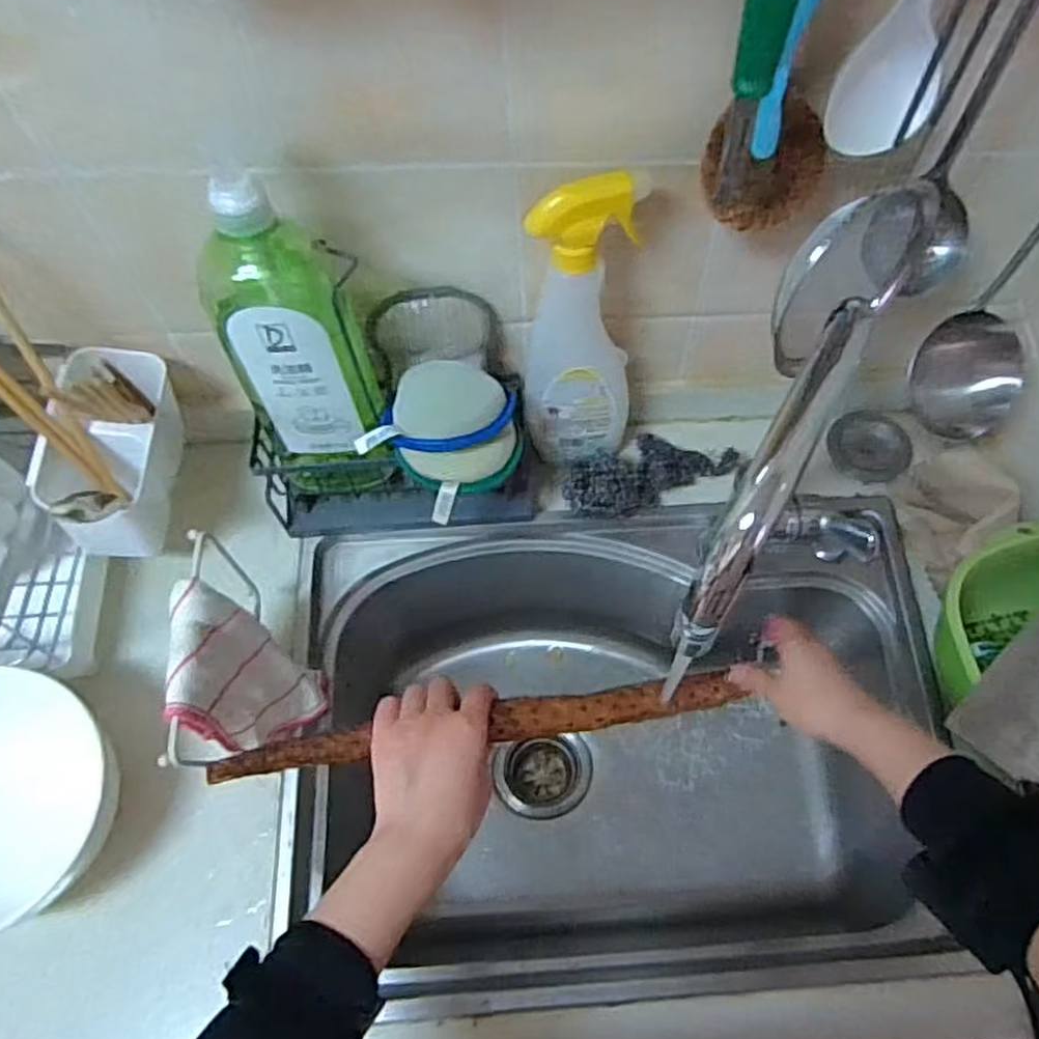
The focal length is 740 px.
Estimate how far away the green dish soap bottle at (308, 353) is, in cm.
56.0
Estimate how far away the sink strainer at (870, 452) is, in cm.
75.2
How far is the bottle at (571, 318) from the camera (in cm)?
59.8
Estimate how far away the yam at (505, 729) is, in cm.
51.6
